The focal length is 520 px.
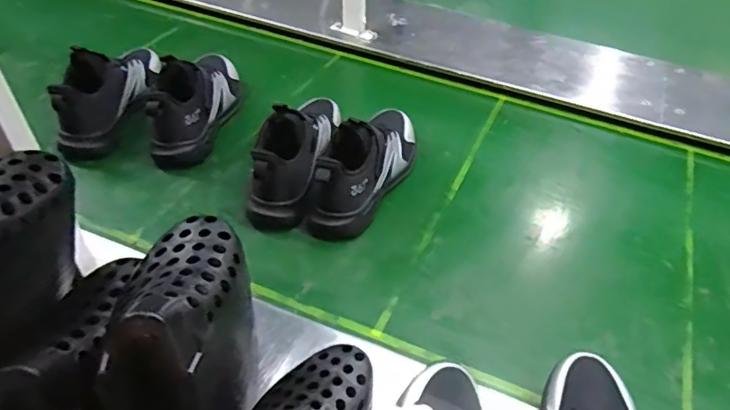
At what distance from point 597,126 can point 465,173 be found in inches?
11.23

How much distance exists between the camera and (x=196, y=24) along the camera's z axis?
114.6cm

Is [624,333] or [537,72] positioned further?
[537,72]

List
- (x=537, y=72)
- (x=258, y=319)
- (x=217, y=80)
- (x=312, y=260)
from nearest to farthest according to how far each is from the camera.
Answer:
1. (x=258, y=319)
2. (x=312, y=260)
3. (x=217, y=80)
4. (x=537, y=72)

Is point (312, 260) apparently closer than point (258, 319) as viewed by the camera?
No

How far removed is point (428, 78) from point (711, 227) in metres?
0.56

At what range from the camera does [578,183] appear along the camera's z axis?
785 mm

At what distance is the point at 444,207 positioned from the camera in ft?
2.41

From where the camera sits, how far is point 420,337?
60.9cm

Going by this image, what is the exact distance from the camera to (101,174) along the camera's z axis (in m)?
0.79

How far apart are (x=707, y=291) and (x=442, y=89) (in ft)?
1.80

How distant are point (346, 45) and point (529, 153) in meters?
0.46

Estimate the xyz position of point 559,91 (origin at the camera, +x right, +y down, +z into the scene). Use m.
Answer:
(0.365, -0.212, 0.935)

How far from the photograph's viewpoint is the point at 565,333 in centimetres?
59.2

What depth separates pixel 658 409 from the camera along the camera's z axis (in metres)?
0.53

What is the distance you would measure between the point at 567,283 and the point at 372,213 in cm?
26.5

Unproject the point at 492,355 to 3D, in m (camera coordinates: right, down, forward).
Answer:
(0.146, 0.171, 0.594)

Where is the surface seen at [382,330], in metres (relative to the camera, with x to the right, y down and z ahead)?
(0.023, 0.142, 0.610)

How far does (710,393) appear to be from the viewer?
548 mm

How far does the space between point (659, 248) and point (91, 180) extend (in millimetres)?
785

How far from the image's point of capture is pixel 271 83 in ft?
3.32

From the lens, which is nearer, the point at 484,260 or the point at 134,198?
the point at 484,260

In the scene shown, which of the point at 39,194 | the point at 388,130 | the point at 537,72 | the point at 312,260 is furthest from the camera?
the point at 537,72
